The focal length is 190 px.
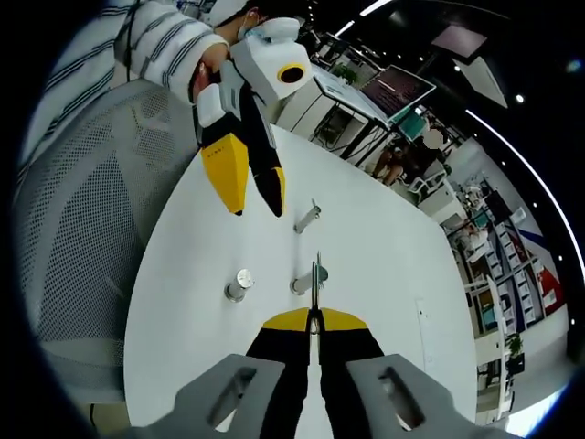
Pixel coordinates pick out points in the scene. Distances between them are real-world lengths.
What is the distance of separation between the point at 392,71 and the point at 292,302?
3.032 ft

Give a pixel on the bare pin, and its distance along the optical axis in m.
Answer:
(239, 286), 0.182 m

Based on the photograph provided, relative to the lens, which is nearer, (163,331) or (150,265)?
(163,331)

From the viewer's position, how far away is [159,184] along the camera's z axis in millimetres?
247

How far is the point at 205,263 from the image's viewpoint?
0.730 feet

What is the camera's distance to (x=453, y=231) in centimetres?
289.8

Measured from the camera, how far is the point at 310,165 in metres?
0.481

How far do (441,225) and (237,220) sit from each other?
3.870 meters

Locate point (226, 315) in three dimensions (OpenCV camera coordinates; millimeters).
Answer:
(-96, 111, 202)

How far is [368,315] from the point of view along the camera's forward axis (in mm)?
315

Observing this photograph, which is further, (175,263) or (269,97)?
(175,263)

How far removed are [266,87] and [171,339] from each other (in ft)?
0.935

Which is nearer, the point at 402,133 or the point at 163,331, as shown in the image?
the point at 163,331

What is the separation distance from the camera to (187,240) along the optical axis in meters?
0.225

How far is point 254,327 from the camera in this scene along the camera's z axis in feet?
0.693

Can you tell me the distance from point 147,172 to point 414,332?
61.5 cm

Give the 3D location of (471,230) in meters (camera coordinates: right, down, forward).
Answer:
(3.205, 0.120, 2.729)

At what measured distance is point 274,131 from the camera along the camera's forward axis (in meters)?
0.489
